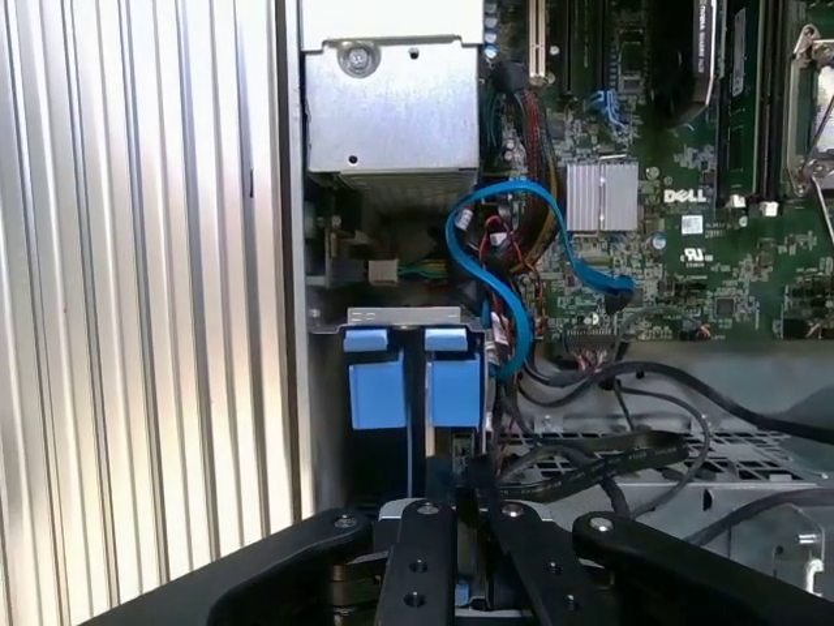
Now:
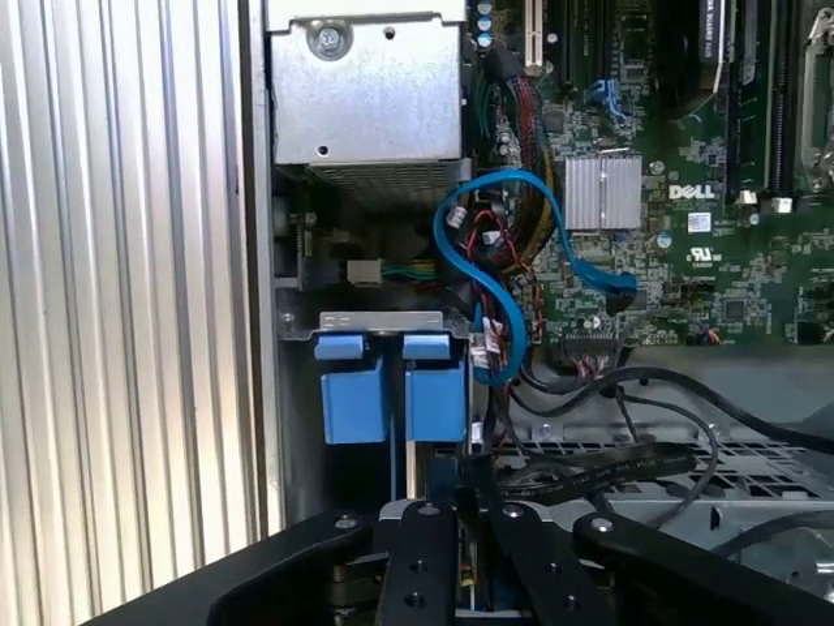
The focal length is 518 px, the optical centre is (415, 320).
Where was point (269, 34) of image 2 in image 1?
[303, 53]
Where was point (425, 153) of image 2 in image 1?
[446, 162]
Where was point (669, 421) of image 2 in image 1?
[663, 413]
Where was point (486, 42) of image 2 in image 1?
[492, 54]
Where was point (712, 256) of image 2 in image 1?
[704, 256]
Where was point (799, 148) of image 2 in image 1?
[785, 155]
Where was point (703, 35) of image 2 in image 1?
[696, 52]
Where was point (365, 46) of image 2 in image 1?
[392, 65]
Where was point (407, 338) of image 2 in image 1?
[428, 331]
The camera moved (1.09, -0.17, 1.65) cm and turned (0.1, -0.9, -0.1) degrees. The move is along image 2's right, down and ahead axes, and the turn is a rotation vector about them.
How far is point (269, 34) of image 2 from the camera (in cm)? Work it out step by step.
Same point in image 1: (303, 53)
Lens distortion: small
With the camera's turn undone = (303, 53) rotated by (-0.1, 0.9, 0.1) degrees = (312, 55)
Shift in x = 312 - 269 = 43 px
Pixels from centre = 312 - 415 = -103 px
Depth = (focal length * move right - pixels from centre * move ahead) / shift = (518 * 1.09 - (-103) * 1.65) / 43 = (564.62 - (-169.95)) / 43 = 734.57 / 43 = 17.1 cm
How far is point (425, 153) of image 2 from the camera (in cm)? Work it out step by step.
Same point in image 1: (446, 162)
Lens distortion: small
With the camera's turn undone = (446, 162) rotated by (-0.1, 0.9, 0.1) degrees = (454, 163)
Shift in x = 454 - 425 = 29 px
Pixels from centre = 454 - 415 = 39 px
Depth = (focal length * move right - pixels from centre * move ahead) / shift = (518 * 1.09 - 39 * 1.65) / 29 = (564.62 - 64.35) / 29 = 500.27 / 29 = 17.3 cm
